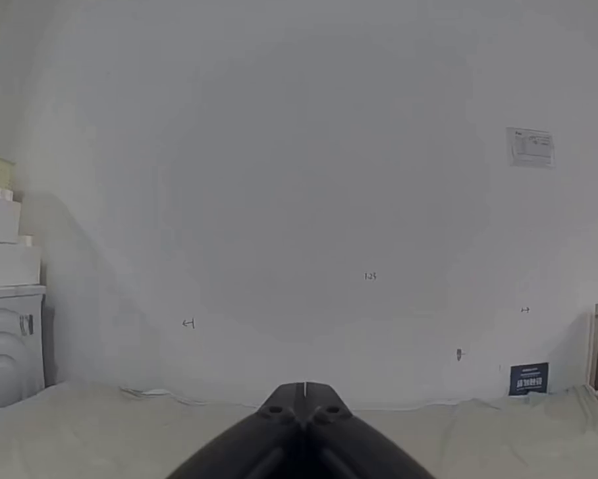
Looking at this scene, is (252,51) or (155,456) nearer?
(155,456)

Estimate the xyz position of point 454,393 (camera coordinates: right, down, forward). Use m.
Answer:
(0.561, 0.561, 1.209)

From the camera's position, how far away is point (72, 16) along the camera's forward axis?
148.5cm

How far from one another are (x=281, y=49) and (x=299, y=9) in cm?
22.2

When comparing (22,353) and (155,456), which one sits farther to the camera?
(22,353)

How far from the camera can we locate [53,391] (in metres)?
1.00

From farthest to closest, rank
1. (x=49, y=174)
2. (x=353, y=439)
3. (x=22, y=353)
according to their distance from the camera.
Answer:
(x=49, y=174) > (x=22, y=353) > (x=353, y=439)

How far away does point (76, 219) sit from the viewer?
1367 millimetres

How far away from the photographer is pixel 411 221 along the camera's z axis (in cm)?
128.2

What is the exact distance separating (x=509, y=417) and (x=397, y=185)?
87.6 cm

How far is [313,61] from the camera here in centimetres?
136.6

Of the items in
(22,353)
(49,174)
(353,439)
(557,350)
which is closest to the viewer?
(353,439)

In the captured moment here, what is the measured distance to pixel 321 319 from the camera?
126.9 cm

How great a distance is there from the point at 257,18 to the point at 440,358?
1.54 metres

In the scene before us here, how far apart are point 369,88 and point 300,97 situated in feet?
0.87

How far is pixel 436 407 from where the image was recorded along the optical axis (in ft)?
3.73

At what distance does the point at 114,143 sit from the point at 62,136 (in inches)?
11.89

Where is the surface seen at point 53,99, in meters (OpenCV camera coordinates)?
(-1.159, -0.650, 1.434)

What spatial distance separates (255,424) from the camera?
0.09 meters

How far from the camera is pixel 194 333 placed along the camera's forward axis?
1293mm

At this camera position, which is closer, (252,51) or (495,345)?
(495,345)

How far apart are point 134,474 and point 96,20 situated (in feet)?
6.21

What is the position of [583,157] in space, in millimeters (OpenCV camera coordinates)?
(1200, -340, 1256)
